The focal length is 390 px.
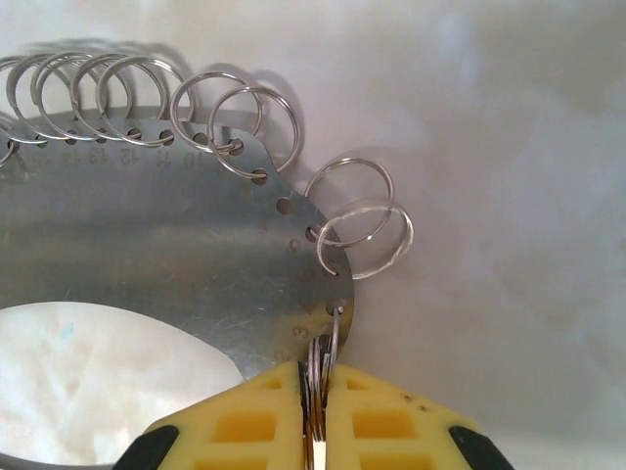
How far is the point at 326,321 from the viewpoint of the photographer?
96mm

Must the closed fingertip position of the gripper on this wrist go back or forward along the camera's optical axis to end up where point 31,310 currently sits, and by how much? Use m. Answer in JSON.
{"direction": "forward", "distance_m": 0.020}

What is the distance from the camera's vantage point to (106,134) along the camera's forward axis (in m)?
0.10

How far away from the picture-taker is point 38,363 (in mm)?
114

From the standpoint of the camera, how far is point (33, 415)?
0.11 m

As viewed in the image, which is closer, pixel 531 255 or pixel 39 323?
pixel 531 255

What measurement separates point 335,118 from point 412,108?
1.9 centimetres

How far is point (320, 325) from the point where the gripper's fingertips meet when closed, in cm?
1.4

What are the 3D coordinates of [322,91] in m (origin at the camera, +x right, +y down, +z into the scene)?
(0.002, -0.037, 0.096)

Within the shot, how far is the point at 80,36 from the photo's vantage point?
0.11 m

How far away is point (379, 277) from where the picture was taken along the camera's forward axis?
95 mm

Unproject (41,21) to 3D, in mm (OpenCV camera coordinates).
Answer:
(-78, -63, 110)

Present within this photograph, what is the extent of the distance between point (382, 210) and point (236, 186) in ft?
0.12

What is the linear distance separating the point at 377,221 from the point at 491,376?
4.6cm

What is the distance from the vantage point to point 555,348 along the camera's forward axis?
0.291 feet

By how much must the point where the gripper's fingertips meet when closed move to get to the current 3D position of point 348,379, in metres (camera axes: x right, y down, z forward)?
(0.007, -0.005, -0.011)

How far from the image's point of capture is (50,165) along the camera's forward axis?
10.6 centimetres

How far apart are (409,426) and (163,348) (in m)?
0.07

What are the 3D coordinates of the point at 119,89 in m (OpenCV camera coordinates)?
(-0.054, -0.041, 0.106)

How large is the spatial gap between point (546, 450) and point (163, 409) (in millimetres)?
98

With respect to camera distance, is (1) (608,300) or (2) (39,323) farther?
(2) (39,323)

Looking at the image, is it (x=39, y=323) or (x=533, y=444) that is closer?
(x=533, y=444)

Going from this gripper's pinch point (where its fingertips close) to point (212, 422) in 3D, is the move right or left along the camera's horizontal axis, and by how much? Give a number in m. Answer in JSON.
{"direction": "left", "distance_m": 0.018}

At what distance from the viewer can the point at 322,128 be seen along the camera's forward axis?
97mm

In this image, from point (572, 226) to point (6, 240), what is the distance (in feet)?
0.49
